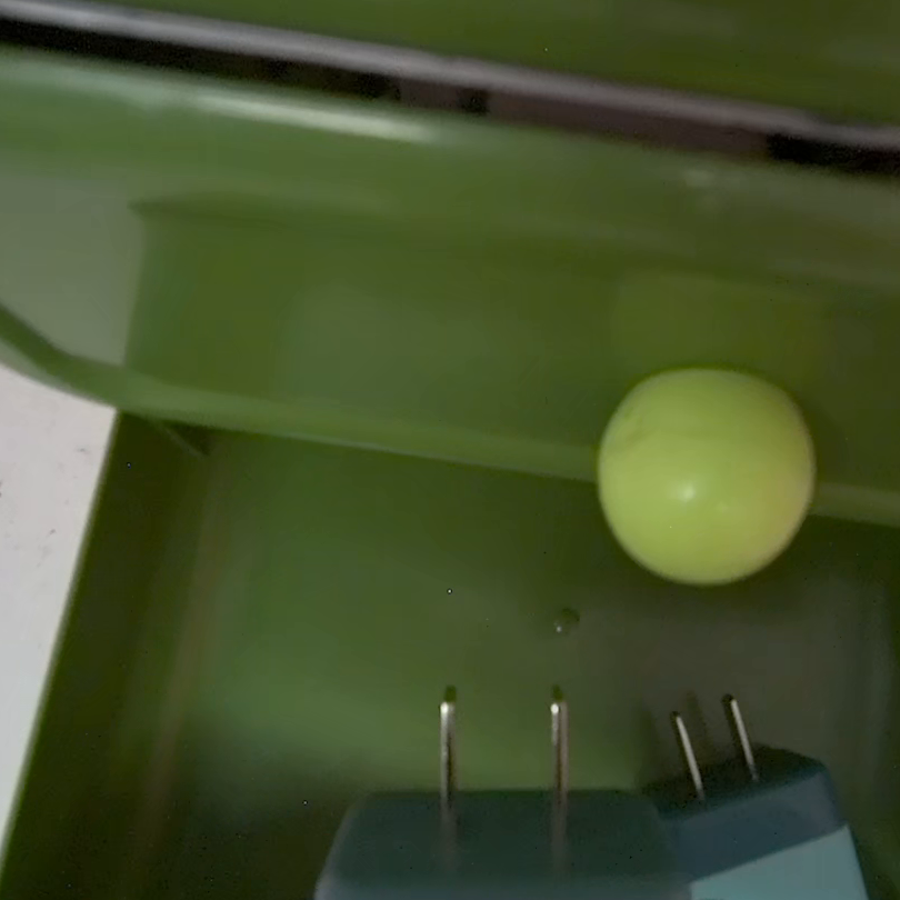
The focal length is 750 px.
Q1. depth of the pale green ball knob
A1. 75 mm

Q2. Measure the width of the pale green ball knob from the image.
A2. 23 mm

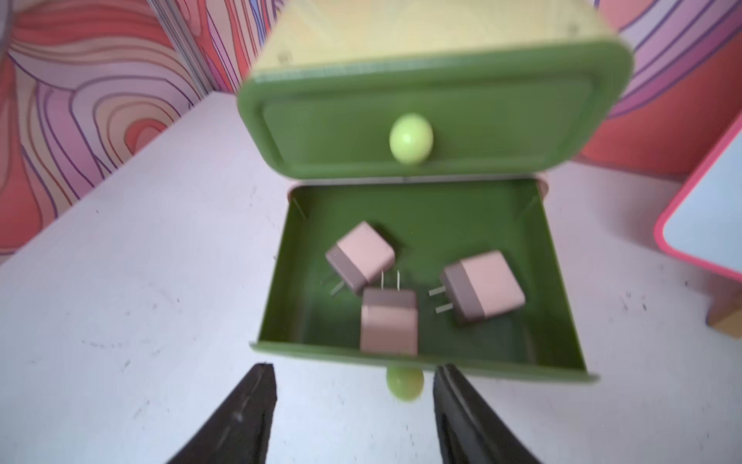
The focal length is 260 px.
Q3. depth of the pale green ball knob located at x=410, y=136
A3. 135 mm

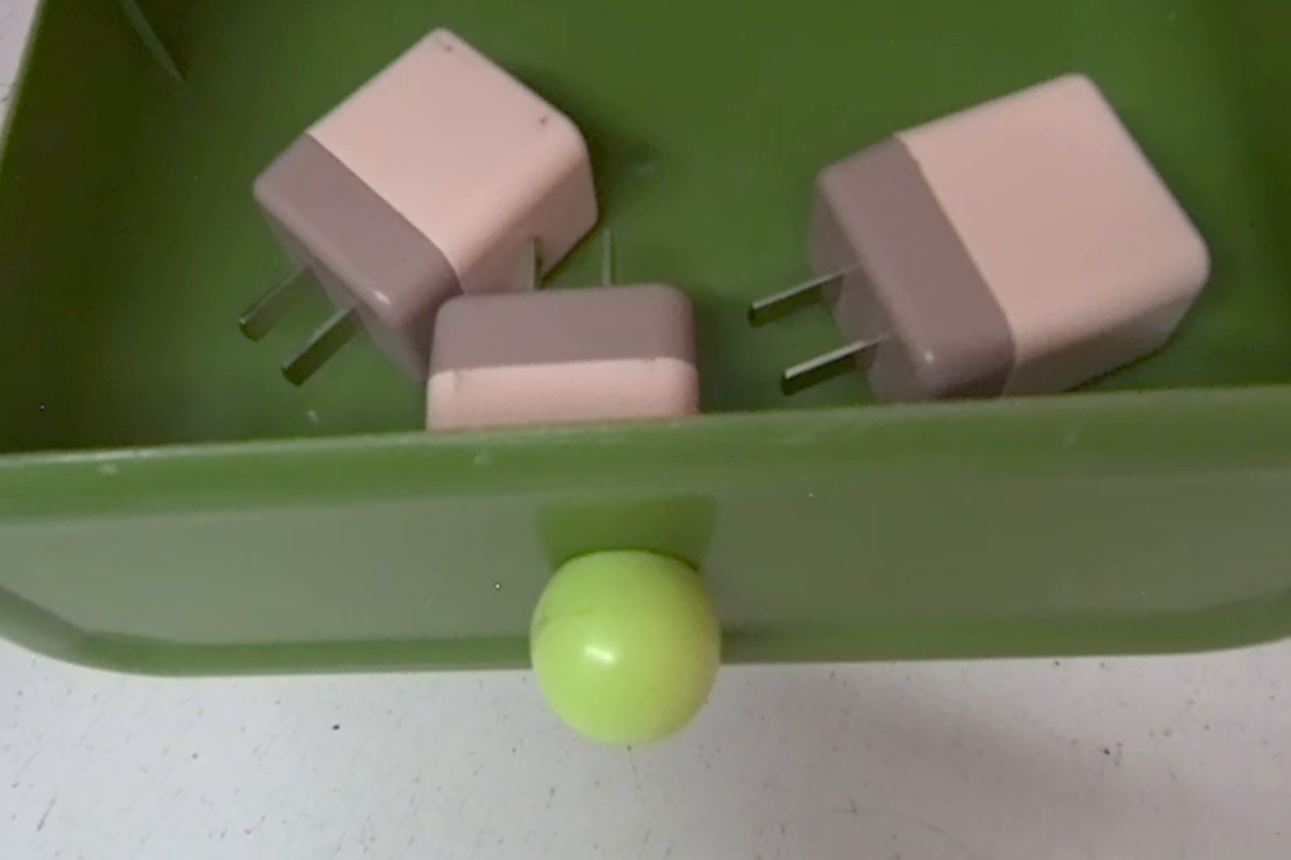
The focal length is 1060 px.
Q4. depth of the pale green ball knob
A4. 121 mm

